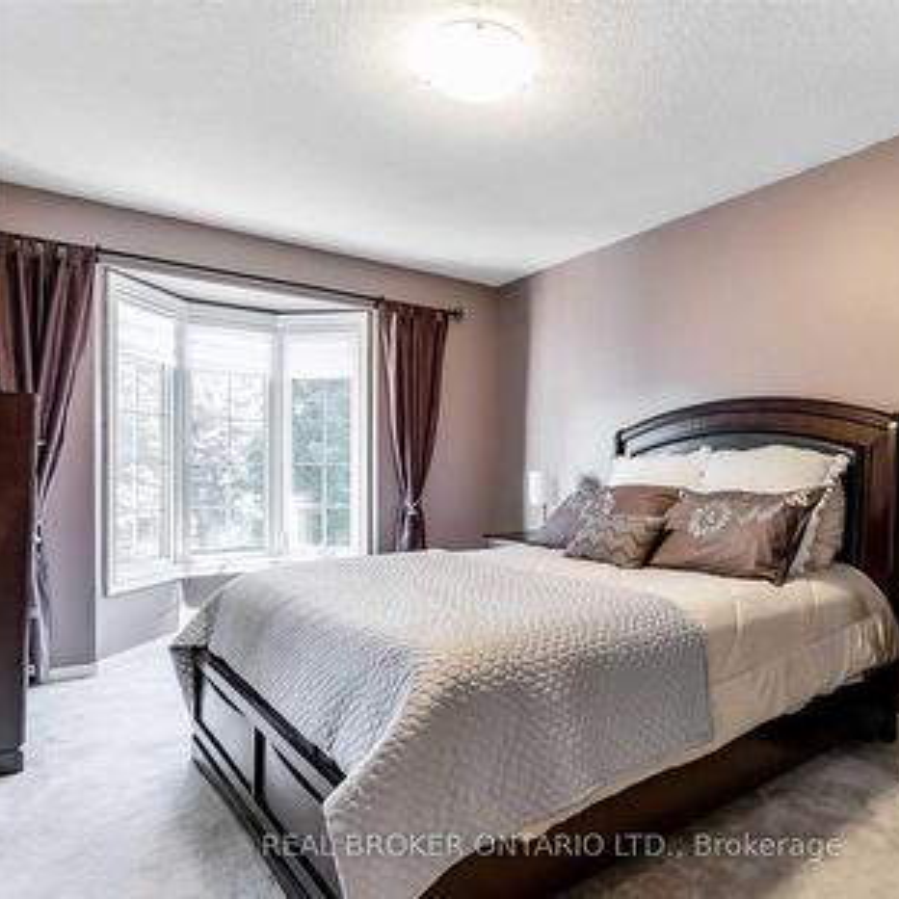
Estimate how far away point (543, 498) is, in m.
4.629
